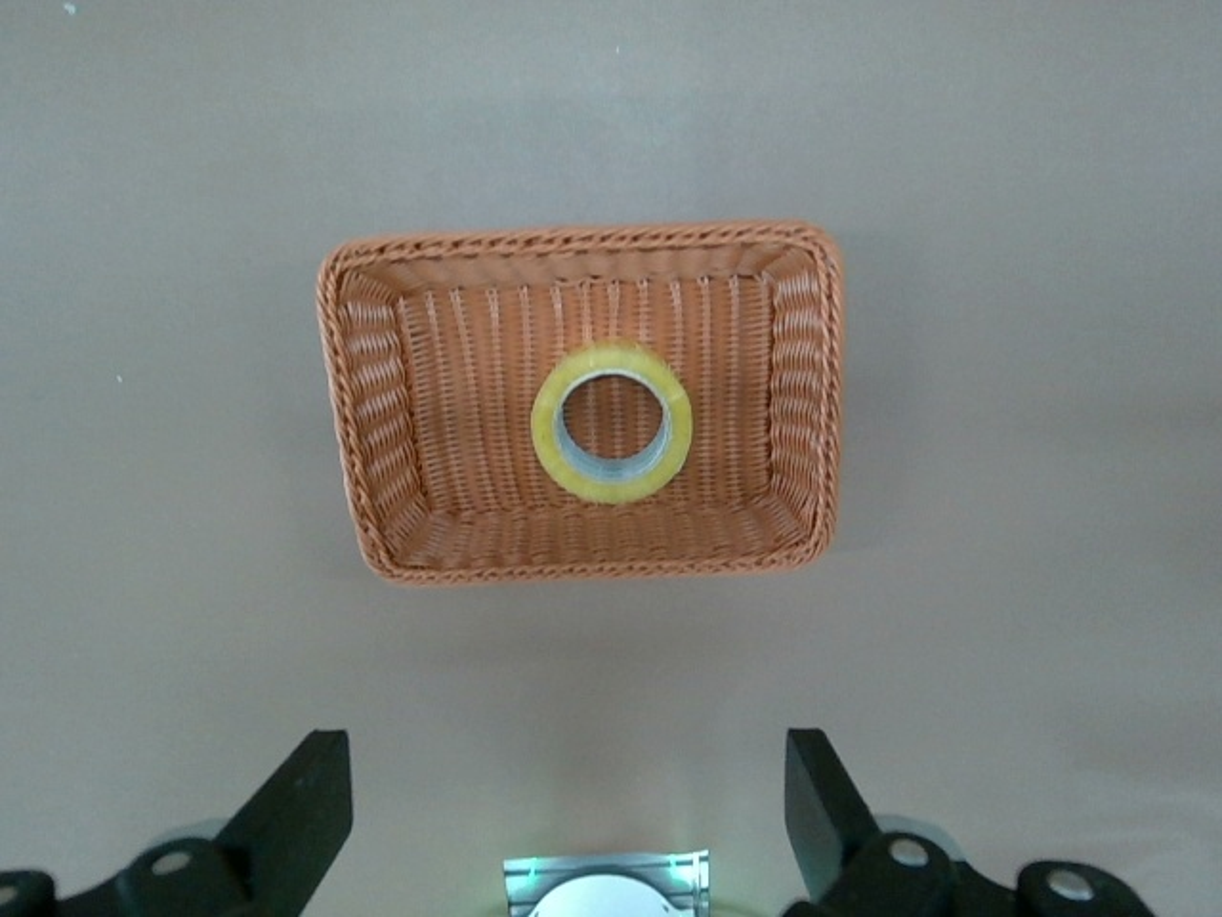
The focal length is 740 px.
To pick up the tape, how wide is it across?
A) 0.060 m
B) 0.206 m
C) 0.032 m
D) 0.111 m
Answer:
D)
